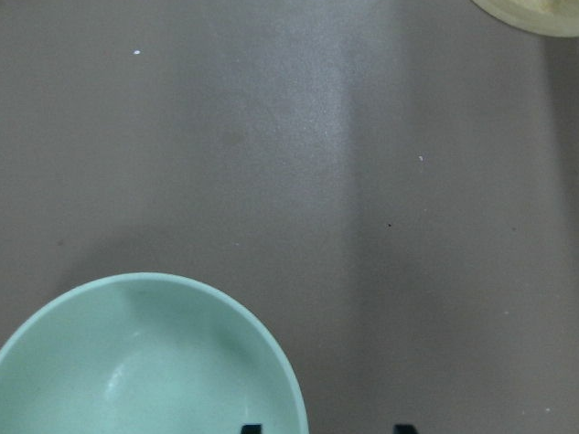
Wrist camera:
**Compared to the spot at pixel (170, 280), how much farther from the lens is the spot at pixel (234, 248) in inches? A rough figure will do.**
About 2 in

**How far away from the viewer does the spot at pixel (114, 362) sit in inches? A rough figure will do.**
About 9 in

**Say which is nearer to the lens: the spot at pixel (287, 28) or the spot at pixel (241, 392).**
The spot at pixel (241, 392)

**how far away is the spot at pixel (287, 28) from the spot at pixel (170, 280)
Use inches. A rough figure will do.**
About 7 in

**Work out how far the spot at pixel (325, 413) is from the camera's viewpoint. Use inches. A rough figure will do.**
About 9 in

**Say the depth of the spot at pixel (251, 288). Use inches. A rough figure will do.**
About 9 in

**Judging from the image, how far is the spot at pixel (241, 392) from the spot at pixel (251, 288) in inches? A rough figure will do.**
About 2 in

